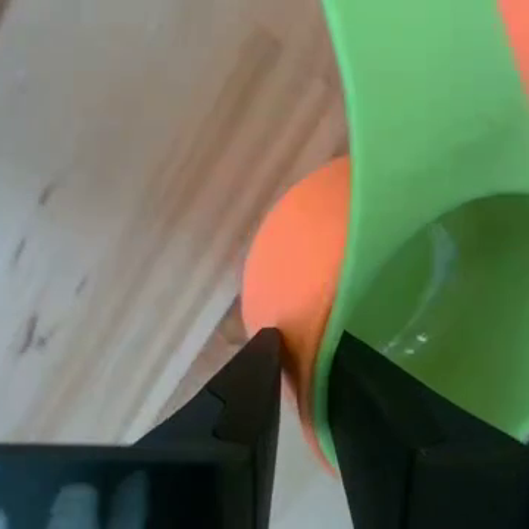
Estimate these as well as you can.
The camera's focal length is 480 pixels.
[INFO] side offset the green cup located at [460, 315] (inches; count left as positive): -1.9
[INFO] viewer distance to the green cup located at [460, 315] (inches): 5.6
